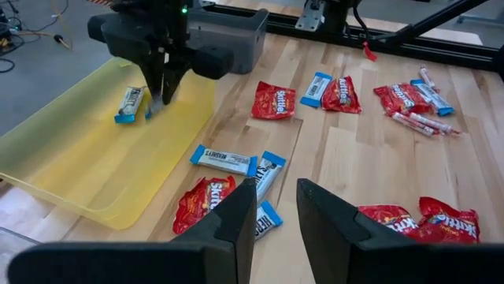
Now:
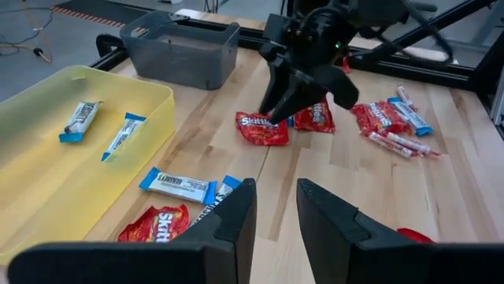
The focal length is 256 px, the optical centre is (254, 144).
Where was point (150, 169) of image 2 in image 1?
[197, 146]
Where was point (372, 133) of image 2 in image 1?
[396, 113]
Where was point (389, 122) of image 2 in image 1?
[412, 103]
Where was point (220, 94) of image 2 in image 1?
[252, 78]
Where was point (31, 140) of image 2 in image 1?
[90, 121]
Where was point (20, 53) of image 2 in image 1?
[42, 40]
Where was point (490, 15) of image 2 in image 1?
out of view
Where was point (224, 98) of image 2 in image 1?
[255, 82]
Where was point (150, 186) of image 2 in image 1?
[200, 160]
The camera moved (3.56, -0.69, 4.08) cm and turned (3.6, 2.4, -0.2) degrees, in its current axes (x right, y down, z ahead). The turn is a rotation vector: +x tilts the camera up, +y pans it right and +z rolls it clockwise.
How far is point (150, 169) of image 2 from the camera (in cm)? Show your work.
Same point in image 1: (197, 146)
Lens distortion: small
With the camera's turn undone = (197, 146) rotated by (-3.6, -2.4, 0.2) degrees = (185, 162)
Shift in x = 185 - 150 = 35 px
Pixels from centre = 185 - 254 = -69 px
Depth = (focal length · move right - pixels from centre · move ahead) / shift = (256 · 3.56 - (-69) · 4.08) / 35 = (911.36 - (-281.52)) / 35 = 1192.88 / 35 = 34.1 cm
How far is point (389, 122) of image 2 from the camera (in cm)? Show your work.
Same point in image 1: (412, 103)
Lens distortion: small
With the camera's turn undone = (412, 103) rotated by (-3.6, -2.4, 0.2) degrees = (397, 121)
Shift in x = 397 - 389 = 8 px, too small to triangulate
Depth by eye ≈ 41.6 cm
